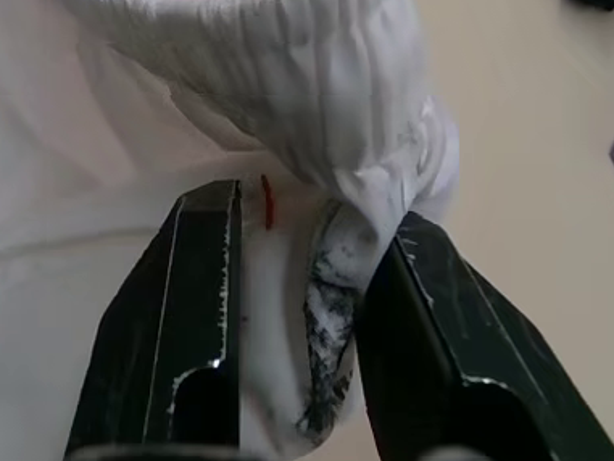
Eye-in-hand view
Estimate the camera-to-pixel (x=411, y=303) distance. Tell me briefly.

Around 2.7 inches.

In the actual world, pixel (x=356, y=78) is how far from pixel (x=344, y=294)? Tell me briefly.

Close to 1.0 inches.

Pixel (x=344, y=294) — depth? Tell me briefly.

2.9 inches.

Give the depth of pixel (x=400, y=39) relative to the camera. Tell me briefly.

Somewhere near 2.5 inches.

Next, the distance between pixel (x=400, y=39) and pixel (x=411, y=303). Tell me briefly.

roughly 1.1 inches

